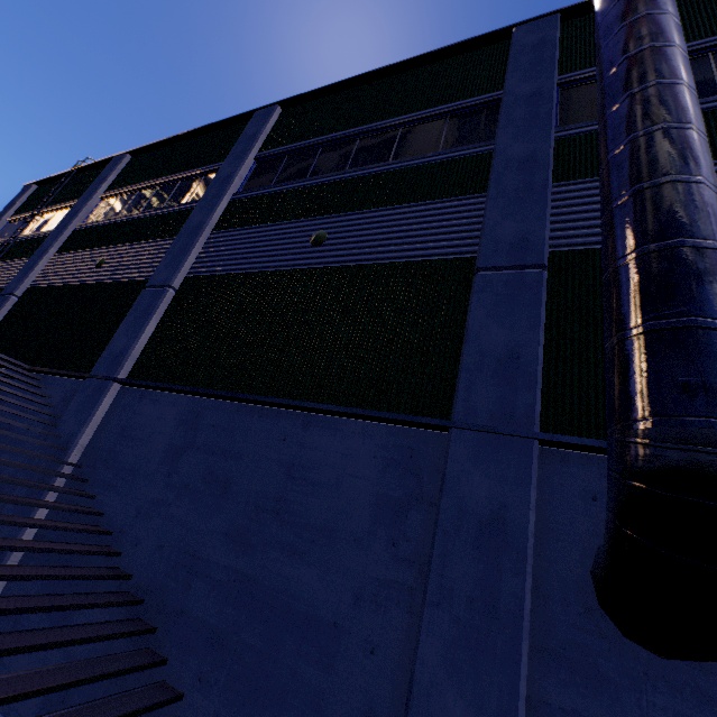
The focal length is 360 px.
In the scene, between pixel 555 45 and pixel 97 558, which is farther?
pixel 555 45

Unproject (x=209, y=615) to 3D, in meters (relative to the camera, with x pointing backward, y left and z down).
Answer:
(-4.62, 1.92, 3.30)

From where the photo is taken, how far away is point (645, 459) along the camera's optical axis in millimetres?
2606

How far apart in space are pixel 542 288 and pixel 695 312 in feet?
7.11

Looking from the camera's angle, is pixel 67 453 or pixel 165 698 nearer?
pixel 165 698

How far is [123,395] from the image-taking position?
7510 millimetres

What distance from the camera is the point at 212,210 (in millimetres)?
9674

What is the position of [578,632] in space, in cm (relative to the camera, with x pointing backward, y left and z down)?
(-329, -202, 251)

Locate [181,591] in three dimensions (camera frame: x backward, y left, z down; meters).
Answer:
(-4.92, 2.42, 3.19)

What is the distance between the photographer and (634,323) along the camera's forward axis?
3079 mm

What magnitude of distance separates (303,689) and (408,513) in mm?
2123

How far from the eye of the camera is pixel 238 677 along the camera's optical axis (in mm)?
4152

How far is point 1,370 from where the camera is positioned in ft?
26.2

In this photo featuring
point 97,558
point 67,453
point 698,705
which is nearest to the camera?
point 698,705

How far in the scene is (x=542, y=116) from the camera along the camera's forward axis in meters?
6.61

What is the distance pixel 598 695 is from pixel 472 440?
2.35m

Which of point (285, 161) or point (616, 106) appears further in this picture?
point (285, 161)

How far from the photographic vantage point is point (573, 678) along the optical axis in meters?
3.17

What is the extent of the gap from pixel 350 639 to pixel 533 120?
8622mm

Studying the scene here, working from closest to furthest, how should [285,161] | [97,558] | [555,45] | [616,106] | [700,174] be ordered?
1. [700,174]
2. [616,106]
3. [97,558]
4. [555,45]
5. [285,161]

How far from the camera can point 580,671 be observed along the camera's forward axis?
10.4 feet

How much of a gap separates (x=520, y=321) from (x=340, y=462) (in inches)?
122

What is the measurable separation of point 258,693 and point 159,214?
1220cm
